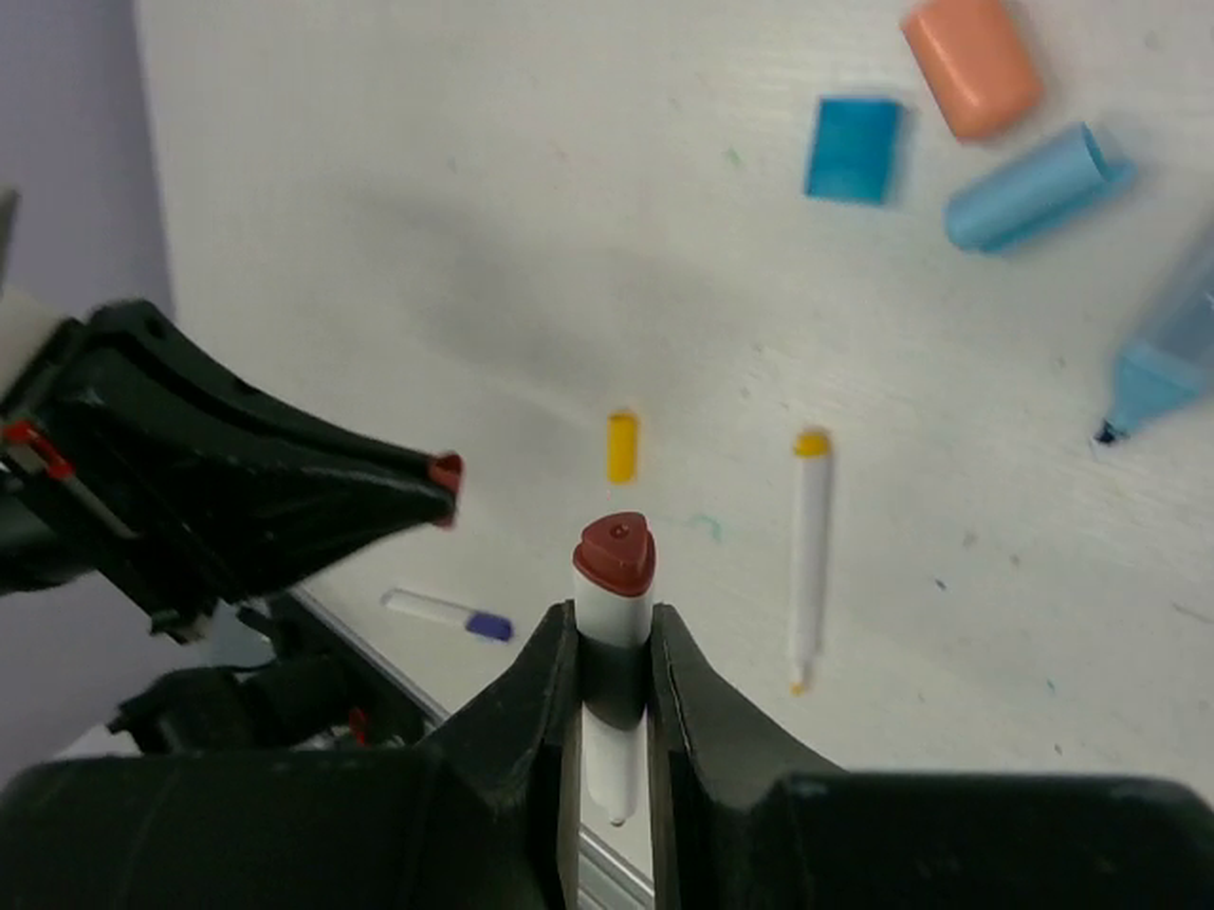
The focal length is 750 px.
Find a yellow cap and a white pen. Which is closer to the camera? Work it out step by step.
Yellow cap: at (621, 425), depth ≈ 33.0 cm
White pen: at (816, 459), depth ≈ 27.7 cm
Compare the depths: 27.7 < 33.0
Closer: white pen
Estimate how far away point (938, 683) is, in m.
0.275
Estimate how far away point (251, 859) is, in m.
0.039
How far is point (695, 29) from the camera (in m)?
0.270
